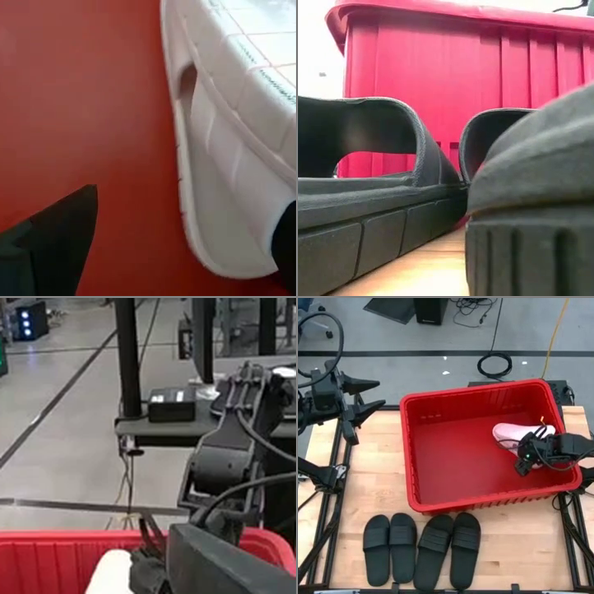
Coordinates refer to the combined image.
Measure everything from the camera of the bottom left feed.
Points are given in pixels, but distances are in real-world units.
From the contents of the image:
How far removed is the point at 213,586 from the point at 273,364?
161.2cm

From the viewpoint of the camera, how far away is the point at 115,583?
2.083ft

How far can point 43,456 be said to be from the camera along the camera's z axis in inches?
136.41

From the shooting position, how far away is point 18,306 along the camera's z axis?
19.123 ft

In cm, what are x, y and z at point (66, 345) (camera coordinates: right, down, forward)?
(-98.0, -120.3, 605.2)

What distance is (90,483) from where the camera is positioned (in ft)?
10.164

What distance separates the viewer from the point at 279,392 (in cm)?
75.9

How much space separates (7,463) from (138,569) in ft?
9.664

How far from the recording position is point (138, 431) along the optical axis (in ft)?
4.293

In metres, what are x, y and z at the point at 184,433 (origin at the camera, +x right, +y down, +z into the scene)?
(0.077, -0.029, 1.263)

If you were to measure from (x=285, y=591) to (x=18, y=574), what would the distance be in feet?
2.198

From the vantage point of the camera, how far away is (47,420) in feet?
13.185

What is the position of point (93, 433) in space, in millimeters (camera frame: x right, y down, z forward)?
(-411, -92, 3750)

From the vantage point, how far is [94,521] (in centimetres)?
271.5

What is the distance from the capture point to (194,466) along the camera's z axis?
0.619 metres

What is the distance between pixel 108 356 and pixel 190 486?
16.572 feet
